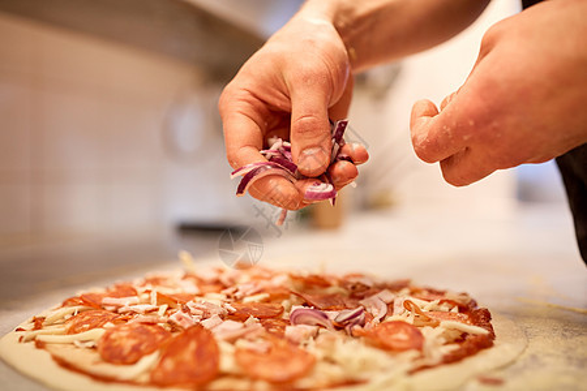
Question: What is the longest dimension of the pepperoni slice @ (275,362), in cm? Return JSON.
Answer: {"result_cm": 5.0}

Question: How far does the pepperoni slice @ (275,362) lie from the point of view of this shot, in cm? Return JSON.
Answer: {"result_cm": 46.1}

